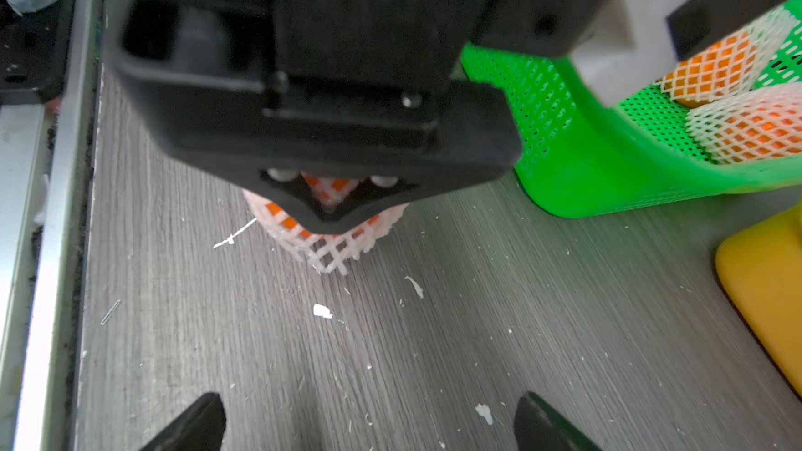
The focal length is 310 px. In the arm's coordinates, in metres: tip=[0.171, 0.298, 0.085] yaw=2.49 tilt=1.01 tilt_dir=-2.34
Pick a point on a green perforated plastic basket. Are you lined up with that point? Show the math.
Green perforated plastic basket: at (607, 159)
Spot straight below the gripper: (349, 413)
Gap right in the picture ~ 0.127 m
Gap up in the picture ~ 0.115 m
Picture right, in the arm's axes = (cos(yaw), sin(yaw)) = (cos(2.49), sin(2.49)) = (-0.795, 0.606)
Picture up, in the arm's axes = (-sin(yaw), cos(yaw)) = (-0.606, -0.795)
Move = gap right * picture right + gap up * picture up = 0.127 * (-0.795, 0.606) + 0.115 * (-0.606, -0.795) = (-0.171, -0.014) m
Goal = tip + move = (0.171, 0.298) + (-0.171, -0.014) = (0.000, 0.284) m
Distance to move = sqrt((-0.171)**2 + (-0.014)**2) = 0.172 m
Lined up (within 0.02 m)? 0.172 >= 0.02, so no
